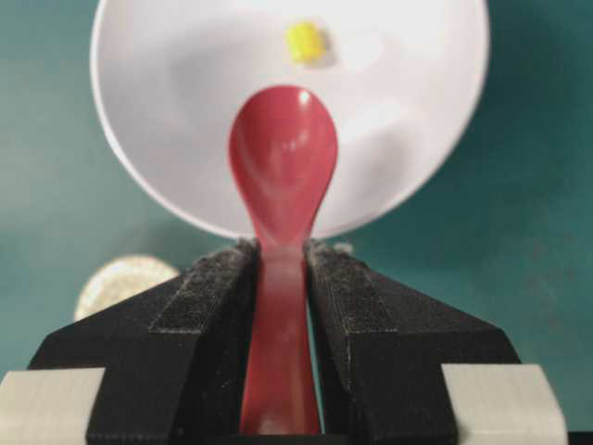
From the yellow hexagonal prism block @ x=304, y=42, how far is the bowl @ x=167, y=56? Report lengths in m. 0.061 m.
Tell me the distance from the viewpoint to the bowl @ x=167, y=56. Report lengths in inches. 10.4 in.
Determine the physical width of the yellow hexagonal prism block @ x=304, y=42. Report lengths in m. 0.016 m.
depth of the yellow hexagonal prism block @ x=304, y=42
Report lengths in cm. 27.0 cm.
